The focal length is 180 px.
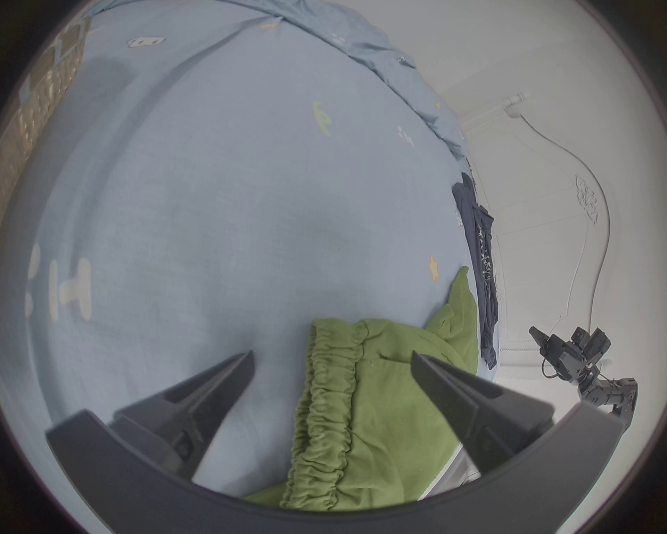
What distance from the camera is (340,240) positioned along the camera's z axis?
0.13 meters

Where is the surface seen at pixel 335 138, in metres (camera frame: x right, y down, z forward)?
(0.002, -0.125, 0.153)

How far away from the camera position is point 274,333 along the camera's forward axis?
0.309 ft

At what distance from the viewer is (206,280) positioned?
7.8cm

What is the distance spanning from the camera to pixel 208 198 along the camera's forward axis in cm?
8.2

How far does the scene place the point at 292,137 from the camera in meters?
0.12

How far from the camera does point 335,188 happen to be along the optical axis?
14.0cm

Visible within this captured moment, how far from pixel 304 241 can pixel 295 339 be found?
61 mm

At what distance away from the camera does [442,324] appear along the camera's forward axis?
0.18 meters

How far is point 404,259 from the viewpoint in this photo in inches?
7.25

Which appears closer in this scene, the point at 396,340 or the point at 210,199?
the point at 210,199

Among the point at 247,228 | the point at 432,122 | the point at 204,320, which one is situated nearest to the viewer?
the point at 204,320

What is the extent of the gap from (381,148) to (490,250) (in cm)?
64.2

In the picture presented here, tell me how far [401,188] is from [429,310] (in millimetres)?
157

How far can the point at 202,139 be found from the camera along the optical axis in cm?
8.1

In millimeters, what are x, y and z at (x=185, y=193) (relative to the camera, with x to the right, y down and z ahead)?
(-78, -39, 75)

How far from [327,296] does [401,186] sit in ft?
0.59

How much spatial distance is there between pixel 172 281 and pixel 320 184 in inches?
4.58

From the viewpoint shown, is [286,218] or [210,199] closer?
[210,199]

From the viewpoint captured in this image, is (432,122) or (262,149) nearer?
(262,149)

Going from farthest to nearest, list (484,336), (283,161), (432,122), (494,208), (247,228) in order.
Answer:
1. (494,208)
2. (432,122)
3. (484,336)
4. (283,161)
5. (247,228)

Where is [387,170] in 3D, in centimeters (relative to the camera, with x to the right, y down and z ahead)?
(6.6, -11.7, 19.8)

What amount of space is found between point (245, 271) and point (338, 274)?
63mm
